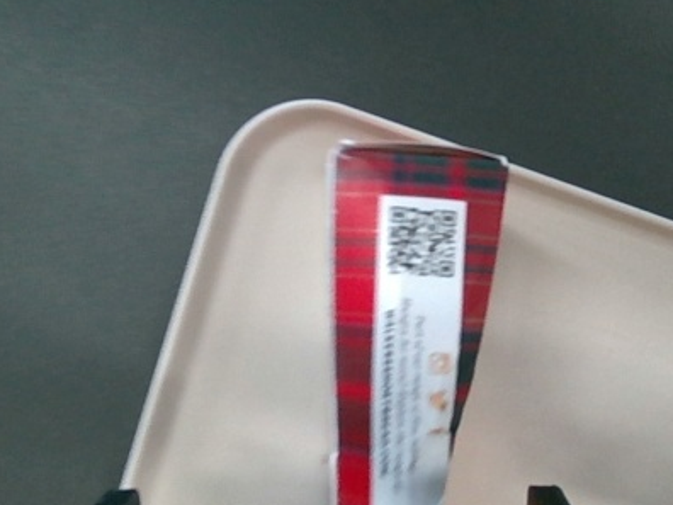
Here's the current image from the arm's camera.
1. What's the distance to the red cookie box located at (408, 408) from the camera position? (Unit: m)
0.14 metres
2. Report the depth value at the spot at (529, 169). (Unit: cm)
25 centimetres
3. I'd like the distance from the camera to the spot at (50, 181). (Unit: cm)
25 centimetres
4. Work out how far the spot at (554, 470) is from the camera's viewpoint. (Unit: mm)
254 millimetres
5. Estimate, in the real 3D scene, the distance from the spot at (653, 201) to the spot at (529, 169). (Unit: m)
0.05 metres
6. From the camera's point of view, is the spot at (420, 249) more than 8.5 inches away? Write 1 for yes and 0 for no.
0
